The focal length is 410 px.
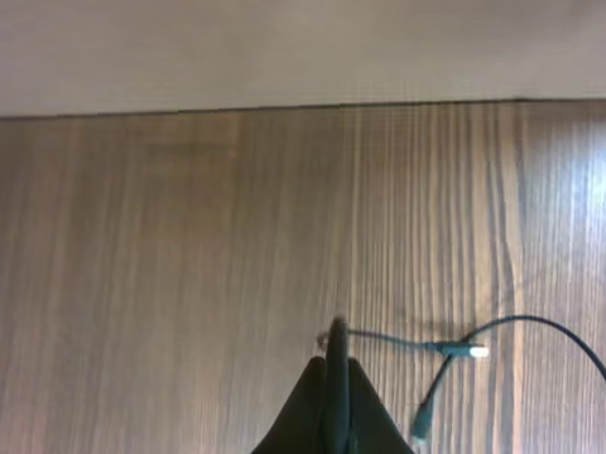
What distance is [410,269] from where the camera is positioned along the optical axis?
1.172ft

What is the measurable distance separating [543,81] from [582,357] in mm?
224

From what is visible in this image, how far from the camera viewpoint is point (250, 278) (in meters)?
0.398

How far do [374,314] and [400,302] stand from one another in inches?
1.03

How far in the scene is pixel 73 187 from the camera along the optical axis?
0.464 metres

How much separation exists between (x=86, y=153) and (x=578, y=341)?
1.686ft

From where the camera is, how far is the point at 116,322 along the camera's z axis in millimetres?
434

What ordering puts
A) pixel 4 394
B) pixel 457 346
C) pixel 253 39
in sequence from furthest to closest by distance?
1. pixel 4 394
2. pixel 457 346
3. pixel 253 39

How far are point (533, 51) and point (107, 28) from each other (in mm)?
280

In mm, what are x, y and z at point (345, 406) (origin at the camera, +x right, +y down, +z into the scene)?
(7, 30, 69)

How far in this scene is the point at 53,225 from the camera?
467 millimetres

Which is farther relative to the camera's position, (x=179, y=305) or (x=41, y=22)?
(x=179, y=305)

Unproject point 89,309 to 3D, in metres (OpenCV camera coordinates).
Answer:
(-0.222, 0.086, 0.444)

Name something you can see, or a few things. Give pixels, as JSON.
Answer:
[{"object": "black cable", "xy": [386, 337]}]

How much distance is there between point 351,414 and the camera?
65 mm

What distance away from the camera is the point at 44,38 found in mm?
298

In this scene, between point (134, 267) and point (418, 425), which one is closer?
point (418, 425)

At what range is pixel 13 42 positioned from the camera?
309 millimetres
